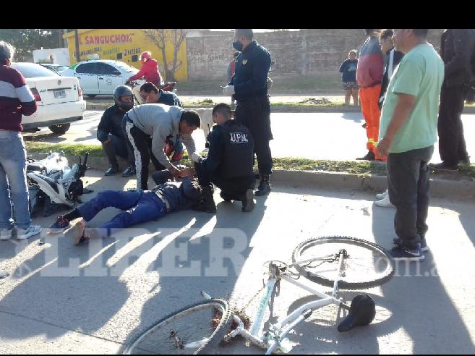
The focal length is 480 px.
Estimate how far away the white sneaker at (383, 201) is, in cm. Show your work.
Edge pixels: (374, 204), (392, 204)
True size across the view ≈ 20.9 cm
Apparent size = 392 - 374 = 18 px
Distance from the camera = focal length * true size / apparent size = 480 * 20.9 / 18 = 557.3 cm
